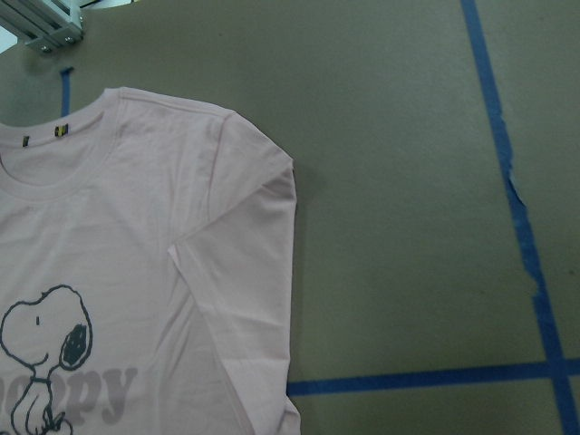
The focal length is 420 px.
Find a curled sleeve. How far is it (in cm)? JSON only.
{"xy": [234, 262], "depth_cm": 33.7}
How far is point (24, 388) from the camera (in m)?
0.379
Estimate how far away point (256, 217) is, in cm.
34.3
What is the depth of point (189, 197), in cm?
36.8
